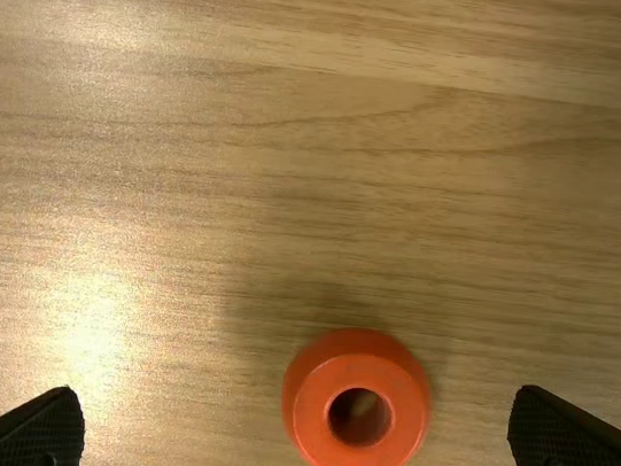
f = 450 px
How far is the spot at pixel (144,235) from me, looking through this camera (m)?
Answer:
The depth is 0.137 m.
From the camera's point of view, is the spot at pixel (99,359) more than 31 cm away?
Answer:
nope
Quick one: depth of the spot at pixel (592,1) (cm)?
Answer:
Depth: 13.3 cm.
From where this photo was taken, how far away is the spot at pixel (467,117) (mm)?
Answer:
About 135 mm from the camera.
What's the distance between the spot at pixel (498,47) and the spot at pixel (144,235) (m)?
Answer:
Close to 0.120 m.
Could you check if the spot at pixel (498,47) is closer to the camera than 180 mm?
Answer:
yep
